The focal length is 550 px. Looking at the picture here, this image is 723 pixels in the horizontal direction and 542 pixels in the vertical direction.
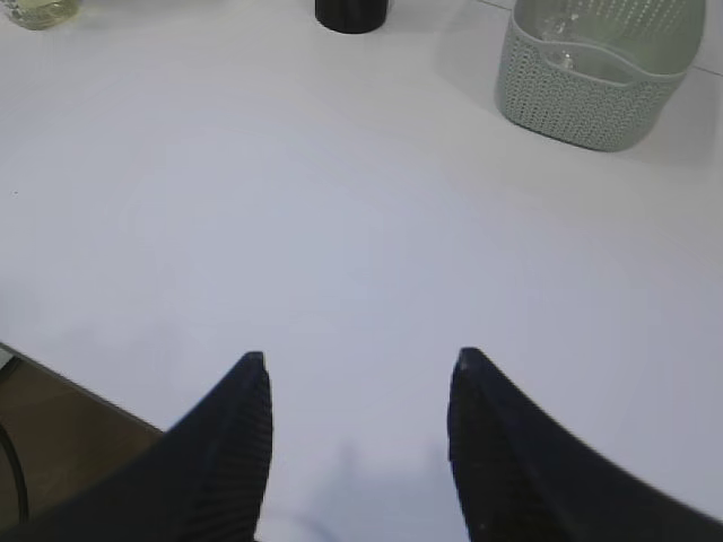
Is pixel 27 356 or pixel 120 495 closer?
pixel 120 495

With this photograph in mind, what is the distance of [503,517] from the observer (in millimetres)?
85

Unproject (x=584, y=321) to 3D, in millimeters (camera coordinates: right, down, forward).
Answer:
(154, 50, 390)

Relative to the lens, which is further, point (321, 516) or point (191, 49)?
point (191, 49)

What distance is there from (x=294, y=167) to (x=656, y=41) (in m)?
0.398

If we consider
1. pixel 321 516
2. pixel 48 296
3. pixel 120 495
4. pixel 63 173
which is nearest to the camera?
pixel 120 495

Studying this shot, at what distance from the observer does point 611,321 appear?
1.286 ft

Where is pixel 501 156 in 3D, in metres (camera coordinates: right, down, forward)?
(0.120, -0.082, 0.488)

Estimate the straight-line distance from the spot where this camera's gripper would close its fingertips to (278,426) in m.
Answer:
0.230

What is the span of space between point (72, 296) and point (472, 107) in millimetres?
374

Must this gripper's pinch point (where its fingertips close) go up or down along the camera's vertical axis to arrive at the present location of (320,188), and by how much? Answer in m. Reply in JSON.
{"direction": "up", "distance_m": 0.076}

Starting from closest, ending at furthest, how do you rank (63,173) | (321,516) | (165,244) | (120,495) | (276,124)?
(120,495) → (321,516) → (165,244) → (63,173) → (276,124)

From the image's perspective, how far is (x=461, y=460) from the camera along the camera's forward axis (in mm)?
109

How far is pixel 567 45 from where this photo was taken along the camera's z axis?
0.445 metres

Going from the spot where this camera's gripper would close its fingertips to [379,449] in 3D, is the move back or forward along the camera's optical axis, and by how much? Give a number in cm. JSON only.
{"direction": "forward", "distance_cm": 20.6}

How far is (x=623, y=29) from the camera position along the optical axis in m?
0.597

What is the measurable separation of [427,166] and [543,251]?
0.120m

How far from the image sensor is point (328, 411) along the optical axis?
339mm

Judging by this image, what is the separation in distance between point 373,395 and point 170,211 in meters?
0.210

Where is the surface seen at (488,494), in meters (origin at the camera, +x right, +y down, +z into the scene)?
(0.021, 0.040, 0.092)

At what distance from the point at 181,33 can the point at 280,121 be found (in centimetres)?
16.8

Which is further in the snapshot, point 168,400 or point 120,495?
point 168,400

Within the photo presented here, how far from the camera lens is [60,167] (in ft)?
1.453

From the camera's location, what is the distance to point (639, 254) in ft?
1.414

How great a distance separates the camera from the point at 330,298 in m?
0.387

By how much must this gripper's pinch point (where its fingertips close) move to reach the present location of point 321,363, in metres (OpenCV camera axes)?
(-0.026, 0.048, 0.236)

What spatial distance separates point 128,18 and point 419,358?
46.7cm
